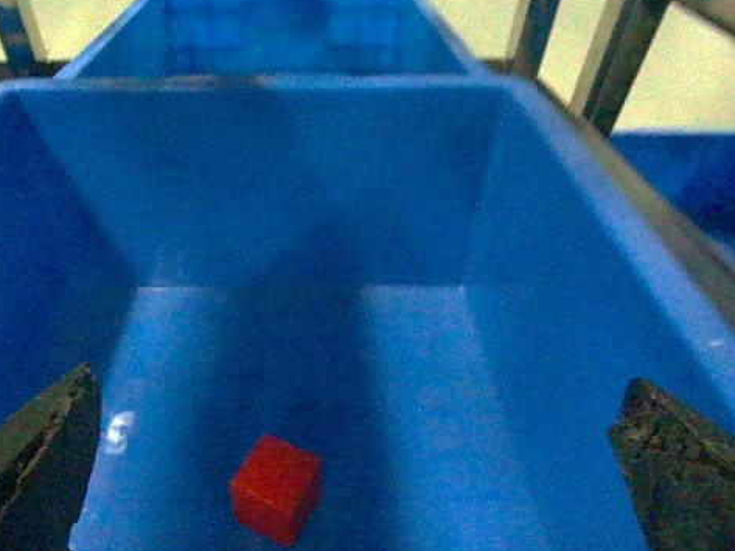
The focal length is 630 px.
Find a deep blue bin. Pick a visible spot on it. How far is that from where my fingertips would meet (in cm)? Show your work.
Where the fingertips would meet: at (360, 393), depth ≈ 10.1 cm
Deep blue bin: at (235, 28), depth ≈ 80.5 cm
Forward = object depth - fingertip depth = 80.5 - 10.1 = 70.4 cm
Right of the fingertips ≈ -9.9 cm
Down from the fingertips ≈ -31.4 cm
Total distance = √(forward² + right² + down²) = √(70.4² + (-9.9)² + (-31.4)²) = 77.7 cm
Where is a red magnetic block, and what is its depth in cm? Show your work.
Pixel: (277, 485)
Opposite edges: (254, 528), (297, 449)
Apparent span = √((297 - 254)² + (528 - 449)²) = 90 px
Physical span ≈ 4.7 cm
Distance = focal length × physical span / apparent span = 630 × 4.7 / 90 = 32.9 cm
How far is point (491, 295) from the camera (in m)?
0.428
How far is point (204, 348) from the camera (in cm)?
44.9
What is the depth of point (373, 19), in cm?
79.7
